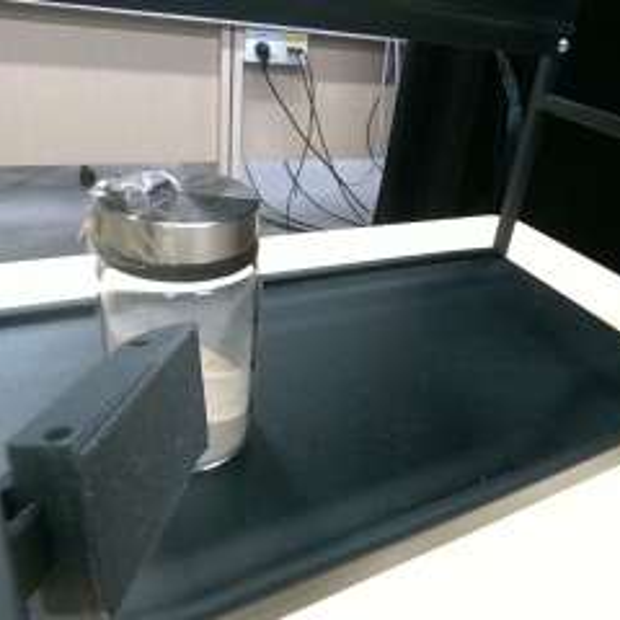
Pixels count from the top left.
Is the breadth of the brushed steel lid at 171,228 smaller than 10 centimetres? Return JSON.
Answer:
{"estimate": true}
